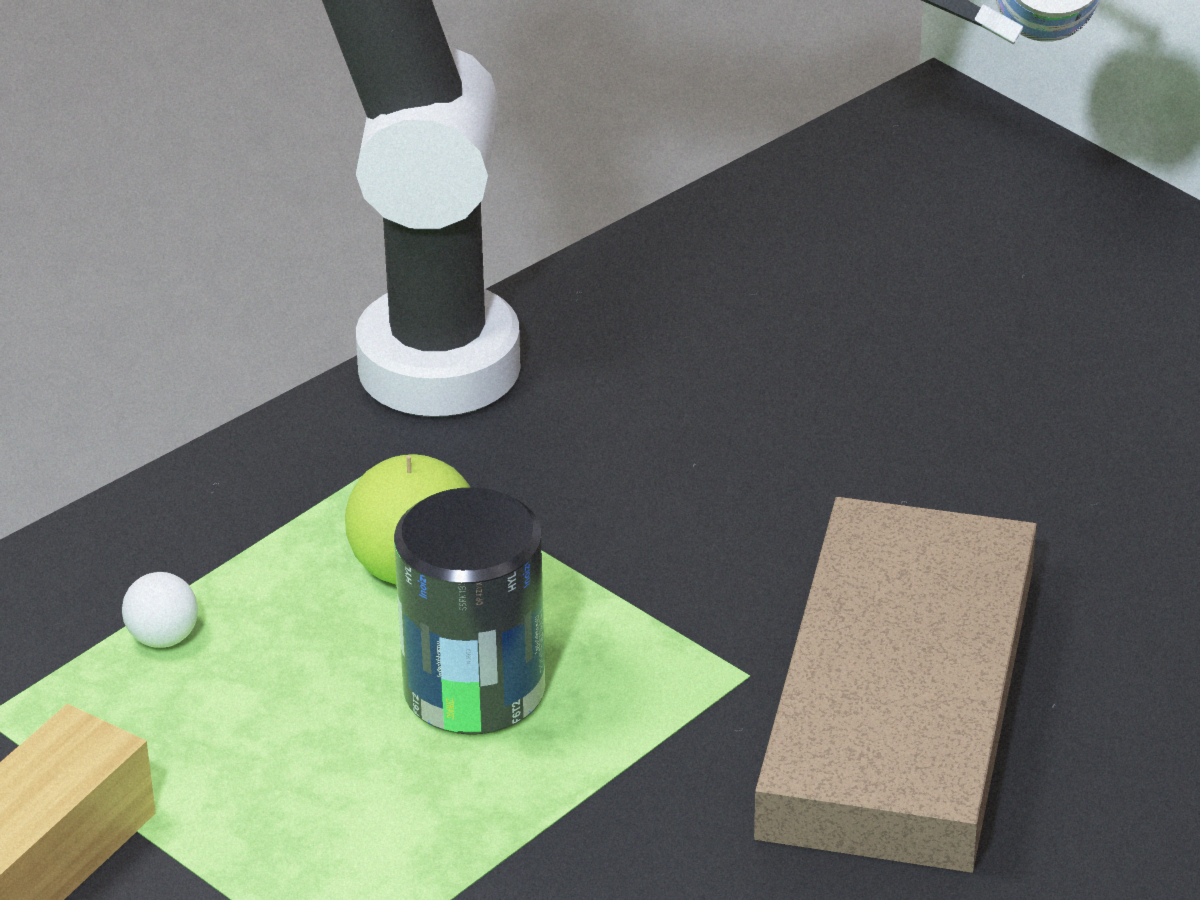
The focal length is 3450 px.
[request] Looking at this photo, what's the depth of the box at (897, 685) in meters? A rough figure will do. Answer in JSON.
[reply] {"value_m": 1.7}
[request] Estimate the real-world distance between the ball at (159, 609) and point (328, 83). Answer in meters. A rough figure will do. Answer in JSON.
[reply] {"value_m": 1.7}
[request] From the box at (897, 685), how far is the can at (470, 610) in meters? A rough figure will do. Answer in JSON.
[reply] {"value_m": 0.2}
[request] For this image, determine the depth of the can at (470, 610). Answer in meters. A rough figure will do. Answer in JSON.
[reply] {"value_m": 1.7}
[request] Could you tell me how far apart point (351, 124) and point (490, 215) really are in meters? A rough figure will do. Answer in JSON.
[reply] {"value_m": 0.2}
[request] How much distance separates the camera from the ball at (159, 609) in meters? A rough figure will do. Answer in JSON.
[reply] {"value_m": 1.8}
